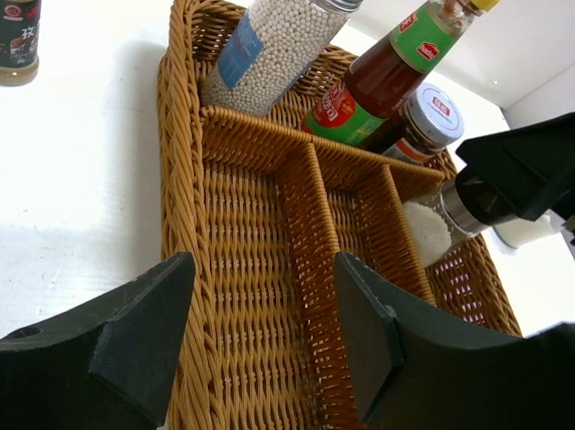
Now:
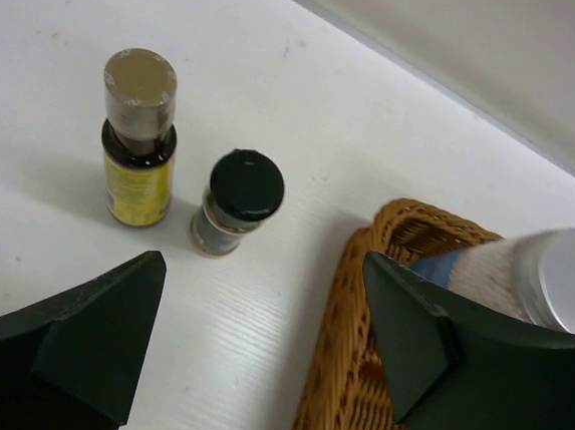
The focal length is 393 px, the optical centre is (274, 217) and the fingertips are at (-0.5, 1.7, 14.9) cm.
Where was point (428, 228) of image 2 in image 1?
[227, 24]
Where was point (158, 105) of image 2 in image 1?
out of view
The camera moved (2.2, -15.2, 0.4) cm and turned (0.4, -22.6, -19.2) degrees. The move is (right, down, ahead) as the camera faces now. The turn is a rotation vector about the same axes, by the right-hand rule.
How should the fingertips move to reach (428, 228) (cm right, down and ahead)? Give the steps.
Match in image 1: (227, 24)
Lens distortion: small
With the camera's turn undone = (227, 24) rotated by (-0.4, 22.6, 19.2) degrees = (454, 37)
Disparity in y = 37 - 228 = -191 px
Pixels from centre = 37 - 217 = -180 px
Depth = (focal length * move down - pixels from centre * move ahead) / disparity = (393 * (-15.2) - (-180) * 0.4) / (-191) = (-5973.6 - (-72)) / (-191) = -5901.6 / (-191) = 30.9 cm
Right of the camera = (x - centre x) * depth / focal length = (428 - 274) * 30.9 / 393 = 12.1 cm
Down from the camera = (y - centre y) * depth / focal length = (228 - 217) * 30.9 / 393 = 0.9 cm
From the fingertips = (right, down, depth) - fingertips = (12.1, 0.9, 30.9) - (-0.5, 1.7, 14.9) = (12.6, -0.8, 16.0) cm
Between the fingers? no
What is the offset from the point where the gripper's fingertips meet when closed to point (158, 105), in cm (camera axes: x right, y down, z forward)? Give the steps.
Match in image 1: out of view, so can't triangulate
Estimated depth ≈ 15.4 cm
Right of the camera = (x - centre x) * depth / focal length = (158 - 274) * 15.4 / 393 = -4.5 cm
Down from the camera = (y - centre y) * depth / focal length = (105 - 217) * 15.4 / 393 = -4.4 cm
From the fingertips = (right, down, depth) - fingertips = (-4.5, -4.4, 15.4) - (-0.5, 1.7, 14.9) = (-4.0, -6.1, 0.5) cm
Between the fingers? no
